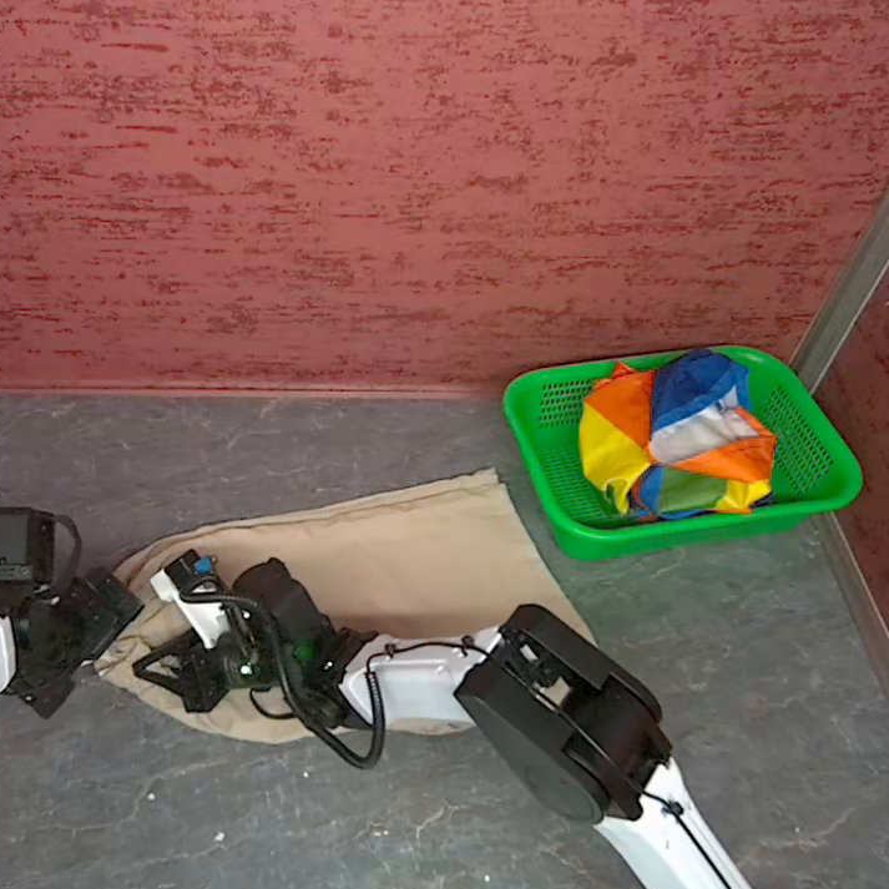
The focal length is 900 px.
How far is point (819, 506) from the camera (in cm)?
101.6
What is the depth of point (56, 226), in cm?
106.3
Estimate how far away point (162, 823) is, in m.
0.871
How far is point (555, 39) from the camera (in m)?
0.893
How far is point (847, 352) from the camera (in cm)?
116.6
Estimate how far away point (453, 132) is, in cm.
96.8
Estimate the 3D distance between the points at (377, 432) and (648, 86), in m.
0.511
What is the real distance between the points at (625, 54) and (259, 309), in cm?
50.3
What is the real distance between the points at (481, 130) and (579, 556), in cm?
49.2
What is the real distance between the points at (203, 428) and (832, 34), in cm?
82.1
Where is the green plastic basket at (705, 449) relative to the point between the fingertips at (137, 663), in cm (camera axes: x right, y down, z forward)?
60.8, -22.4, 4.3
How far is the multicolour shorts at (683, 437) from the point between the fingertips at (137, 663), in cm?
64.9
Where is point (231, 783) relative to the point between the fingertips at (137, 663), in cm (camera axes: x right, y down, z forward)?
10.1, 11.1, -4.2
